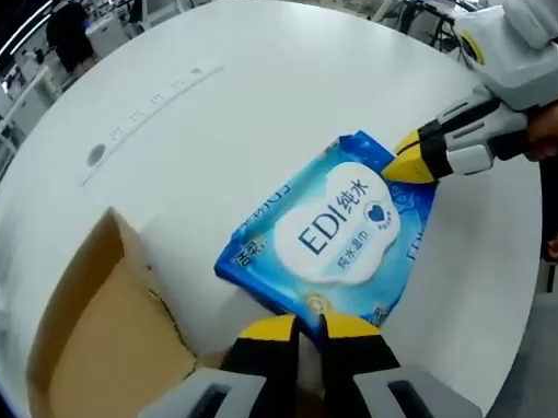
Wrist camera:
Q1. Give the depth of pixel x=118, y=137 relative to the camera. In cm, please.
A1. Around 27.6 cm.

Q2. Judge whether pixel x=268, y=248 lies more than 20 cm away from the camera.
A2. No.

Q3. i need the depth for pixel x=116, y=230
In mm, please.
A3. Around 172 mm.

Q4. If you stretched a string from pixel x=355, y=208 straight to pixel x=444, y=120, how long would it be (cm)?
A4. Around 10.8 cm.

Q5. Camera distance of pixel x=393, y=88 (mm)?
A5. Around 287 mm.

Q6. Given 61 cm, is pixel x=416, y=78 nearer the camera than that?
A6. Yes.

